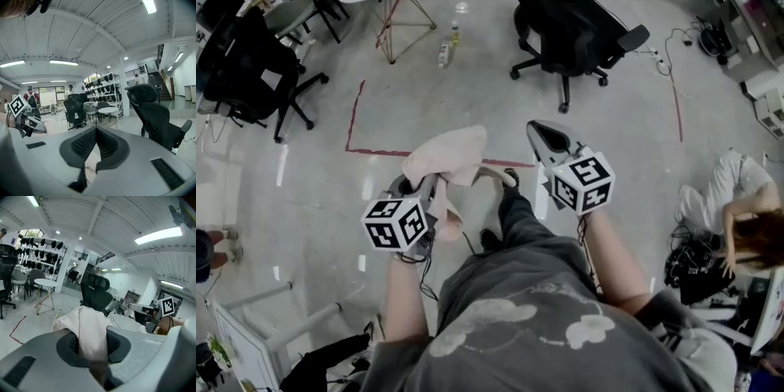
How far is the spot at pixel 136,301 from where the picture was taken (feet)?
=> 9.3 feet
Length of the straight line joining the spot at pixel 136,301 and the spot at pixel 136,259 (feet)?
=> 7.2 feet
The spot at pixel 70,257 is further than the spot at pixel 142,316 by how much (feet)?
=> 5.4 feet
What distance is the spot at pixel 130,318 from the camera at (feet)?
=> 8.9 feet
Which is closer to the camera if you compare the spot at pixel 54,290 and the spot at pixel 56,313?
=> the spot at pixel 56,313
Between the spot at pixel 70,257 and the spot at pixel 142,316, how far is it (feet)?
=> 8.6 feet
